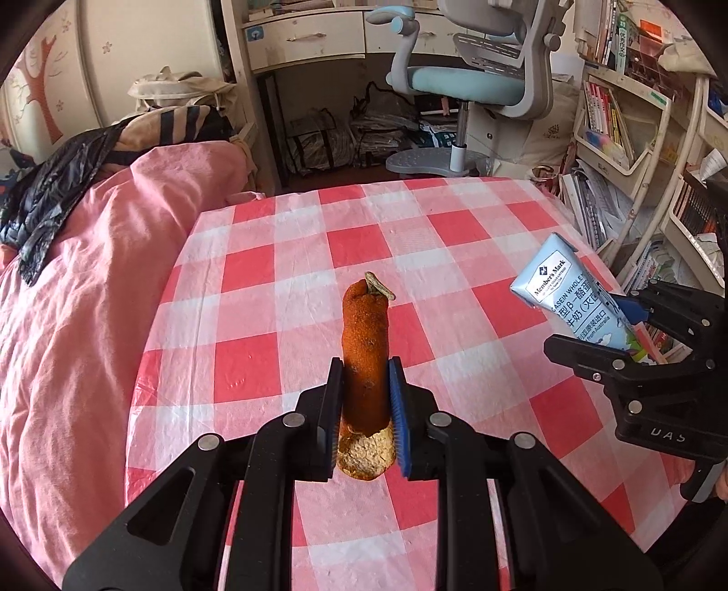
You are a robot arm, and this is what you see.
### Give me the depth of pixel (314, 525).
I'd say 12.8cm.

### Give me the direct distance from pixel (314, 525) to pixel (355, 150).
About 140.5cm apart.

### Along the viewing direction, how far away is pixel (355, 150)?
The camera is 124.4cm from pixel (355, 150).

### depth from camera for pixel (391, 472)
15.1cm.

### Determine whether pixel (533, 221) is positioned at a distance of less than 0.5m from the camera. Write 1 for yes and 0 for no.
1

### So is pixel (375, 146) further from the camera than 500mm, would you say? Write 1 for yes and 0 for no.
1

